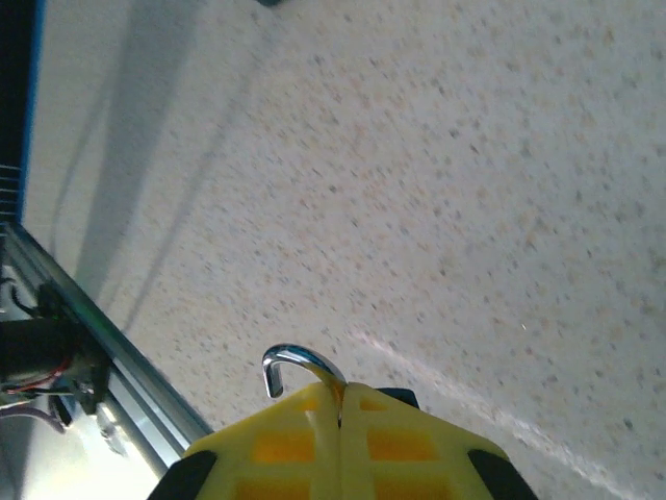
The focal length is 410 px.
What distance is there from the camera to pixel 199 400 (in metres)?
0.30

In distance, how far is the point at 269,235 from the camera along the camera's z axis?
0.25 metres

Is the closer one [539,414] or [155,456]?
[539,414]

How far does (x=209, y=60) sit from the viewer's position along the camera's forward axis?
295 millimetres

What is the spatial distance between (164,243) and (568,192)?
11.44 inches

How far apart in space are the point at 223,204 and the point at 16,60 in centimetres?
55.4

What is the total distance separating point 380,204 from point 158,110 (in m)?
0.24

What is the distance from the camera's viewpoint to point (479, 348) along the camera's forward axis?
0.17m

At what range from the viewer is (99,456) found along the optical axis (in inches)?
16.48

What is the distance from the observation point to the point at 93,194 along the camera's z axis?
42.8 cm

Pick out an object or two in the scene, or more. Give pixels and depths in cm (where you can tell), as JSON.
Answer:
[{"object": "padlock", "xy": [297, 361]}, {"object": "speckled table", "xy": [500, 188], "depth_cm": 16.6}]

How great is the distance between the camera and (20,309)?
589 millimetres

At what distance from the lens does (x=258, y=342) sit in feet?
0.85

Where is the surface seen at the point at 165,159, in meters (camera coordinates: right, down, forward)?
(-0.138, -0.077, 0.333)

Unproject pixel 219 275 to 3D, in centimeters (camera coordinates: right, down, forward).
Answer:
(-8.1, 1.5, 28.6)

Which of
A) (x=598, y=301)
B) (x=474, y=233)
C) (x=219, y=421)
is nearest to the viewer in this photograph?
(x=598, y=301)

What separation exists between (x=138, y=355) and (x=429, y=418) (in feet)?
1.17

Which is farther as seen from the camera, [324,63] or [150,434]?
[150,434]
